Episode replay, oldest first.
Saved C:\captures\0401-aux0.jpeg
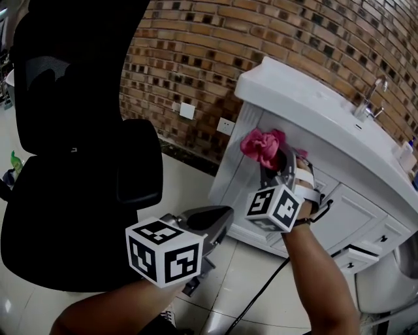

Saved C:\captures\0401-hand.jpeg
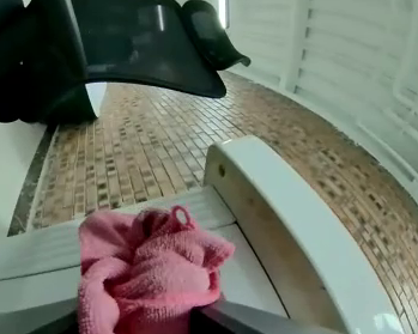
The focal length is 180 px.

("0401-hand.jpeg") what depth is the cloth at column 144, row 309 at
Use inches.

Around 1.9 inches.

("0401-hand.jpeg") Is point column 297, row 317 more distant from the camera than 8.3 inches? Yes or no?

No.

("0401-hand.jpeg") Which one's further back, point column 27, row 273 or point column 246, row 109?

Point column 246, row 109.

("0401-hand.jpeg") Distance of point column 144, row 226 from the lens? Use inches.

Around 3.2 inches.

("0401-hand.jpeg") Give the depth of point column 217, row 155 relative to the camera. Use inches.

Around 6.9 inches.

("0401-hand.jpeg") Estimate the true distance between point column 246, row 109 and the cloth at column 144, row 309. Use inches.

Around 67.5 inches.

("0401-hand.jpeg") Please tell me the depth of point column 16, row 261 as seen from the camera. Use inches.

Around 3.3 inches.

